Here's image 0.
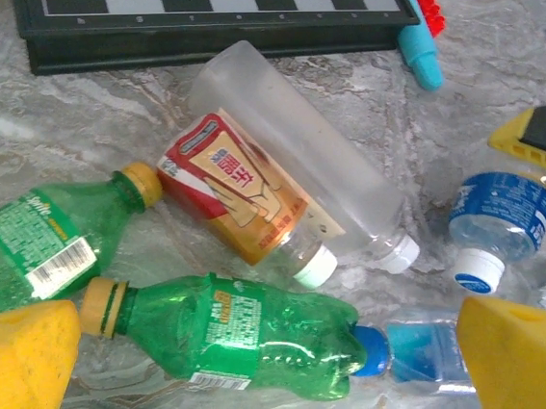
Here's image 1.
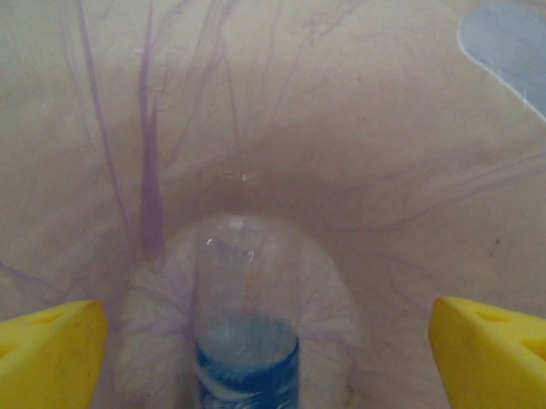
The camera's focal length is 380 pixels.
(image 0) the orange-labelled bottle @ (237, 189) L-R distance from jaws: left 17 mm
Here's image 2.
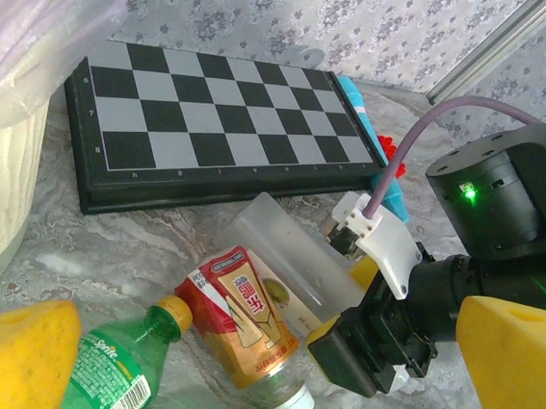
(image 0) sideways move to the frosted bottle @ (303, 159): right 26 mm
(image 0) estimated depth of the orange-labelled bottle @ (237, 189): 231 mm
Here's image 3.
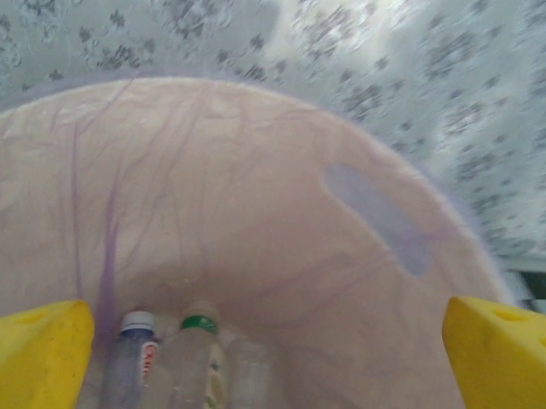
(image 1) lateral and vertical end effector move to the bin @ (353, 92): right 48 mm, up 25 mm
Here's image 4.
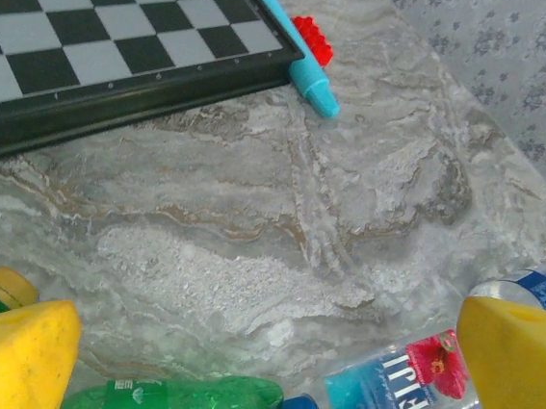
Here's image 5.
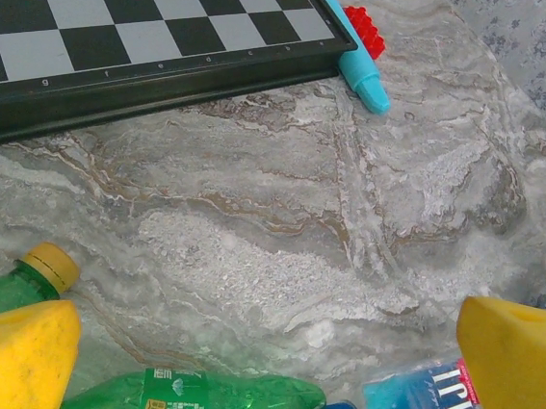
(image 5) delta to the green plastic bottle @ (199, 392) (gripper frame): left 32 mm, down 99 mm, forward 49 mm
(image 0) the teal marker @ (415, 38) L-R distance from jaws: right 157 mm
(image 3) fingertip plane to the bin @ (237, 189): 189 mm
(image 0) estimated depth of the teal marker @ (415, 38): 394 mm
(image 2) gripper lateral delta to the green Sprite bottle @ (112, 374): left 87 mm
